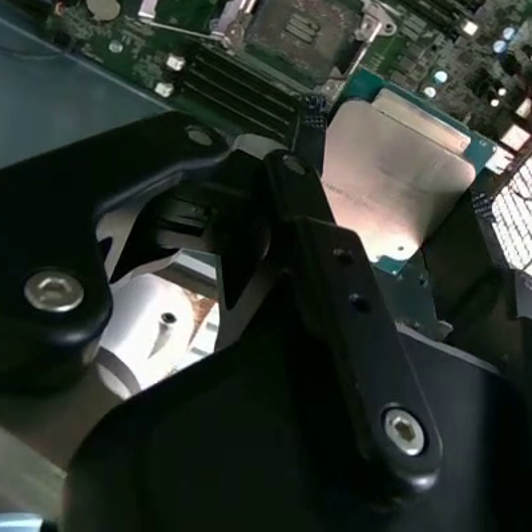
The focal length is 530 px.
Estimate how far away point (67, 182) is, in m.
0.079
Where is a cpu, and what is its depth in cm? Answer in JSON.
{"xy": [395, 180], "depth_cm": 14.4}
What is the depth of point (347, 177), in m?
0.144
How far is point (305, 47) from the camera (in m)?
0.339
